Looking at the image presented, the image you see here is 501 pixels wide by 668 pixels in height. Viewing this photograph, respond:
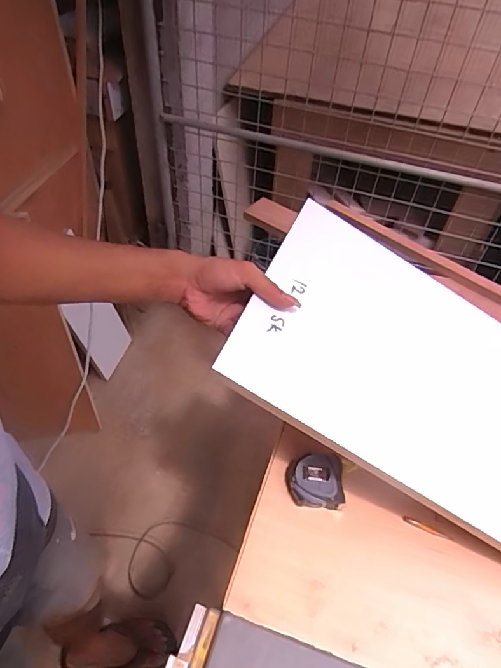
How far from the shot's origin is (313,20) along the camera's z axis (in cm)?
90.9

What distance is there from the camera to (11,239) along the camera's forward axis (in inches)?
17.29

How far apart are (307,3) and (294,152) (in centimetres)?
32.1

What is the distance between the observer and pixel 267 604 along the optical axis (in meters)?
0.514

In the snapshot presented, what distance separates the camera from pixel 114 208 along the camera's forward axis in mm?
1423

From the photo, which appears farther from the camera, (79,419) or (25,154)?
(79,419)

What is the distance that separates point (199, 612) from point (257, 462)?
3.007 ft

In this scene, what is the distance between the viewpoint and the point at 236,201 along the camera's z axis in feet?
4.367

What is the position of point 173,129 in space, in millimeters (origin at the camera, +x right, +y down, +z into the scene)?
(-203, -540, 1197)

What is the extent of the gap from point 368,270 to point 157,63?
0.792 m

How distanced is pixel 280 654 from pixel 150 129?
119.0cm

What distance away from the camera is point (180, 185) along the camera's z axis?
1.335 metres

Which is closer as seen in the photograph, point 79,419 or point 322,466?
point 322,466

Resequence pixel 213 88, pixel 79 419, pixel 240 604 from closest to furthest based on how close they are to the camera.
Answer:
pixel 240 604, pixel 213 88, pixel 79 419

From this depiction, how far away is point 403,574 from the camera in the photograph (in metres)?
0.536

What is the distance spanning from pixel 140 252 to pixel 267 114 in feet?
2.545

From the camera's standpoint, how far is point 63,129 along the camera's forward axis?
41.74 inches

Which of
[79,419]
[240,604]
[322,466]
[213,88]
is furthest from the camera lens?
[79,419]

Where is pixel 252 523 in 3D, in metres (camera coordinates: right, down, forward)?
(0.003, 0.234, 0.564)

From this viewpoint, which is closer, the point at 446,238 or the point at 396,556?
the point at 396,556

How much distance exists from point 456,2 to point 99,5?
871 mm

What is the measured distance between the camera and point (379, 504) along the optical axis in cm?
58.5

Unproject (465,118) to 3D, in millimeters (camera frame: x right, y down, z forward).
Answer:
(615, -618, 1302)
